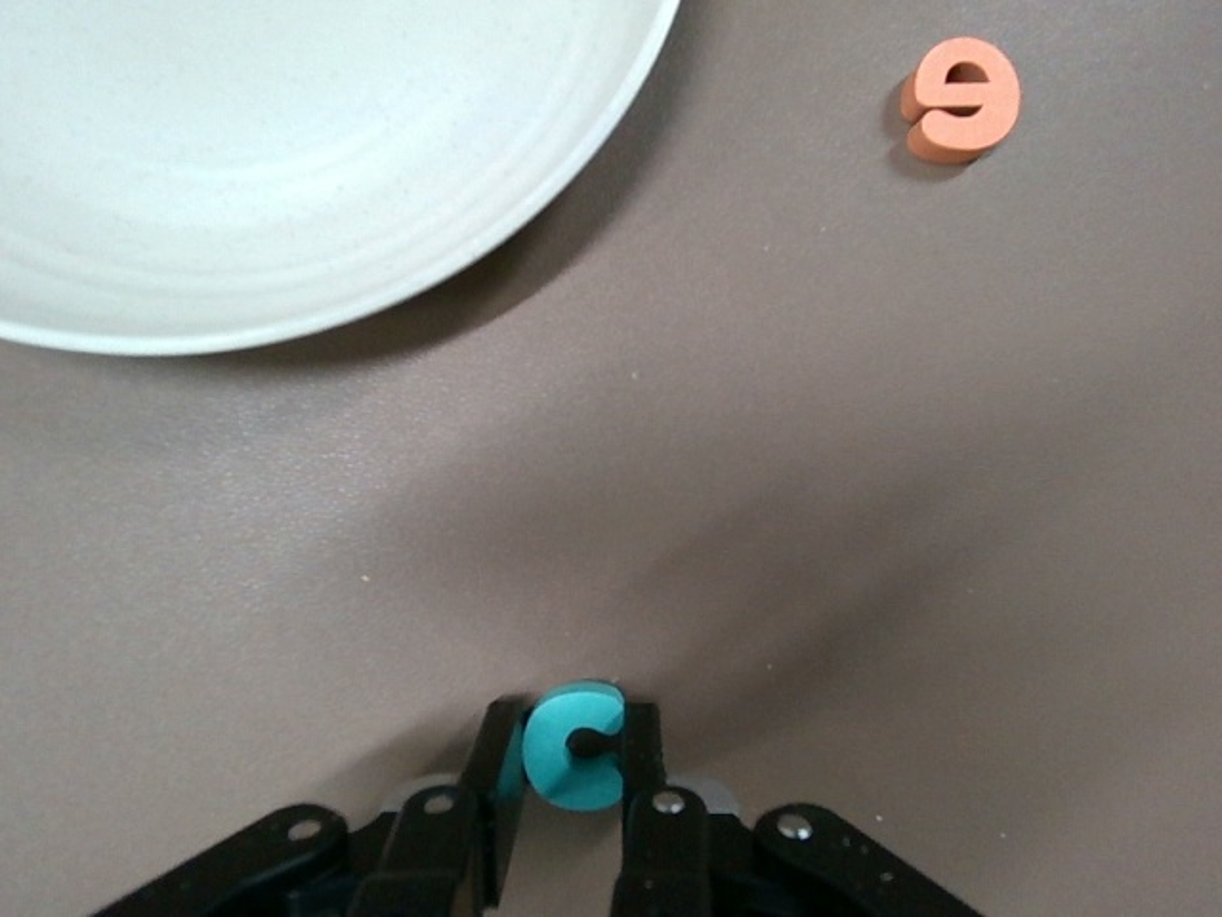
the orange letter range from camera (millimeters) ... 165
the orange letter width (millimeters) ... 29
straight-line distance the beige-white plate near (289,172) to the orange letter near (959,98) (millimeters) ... 147
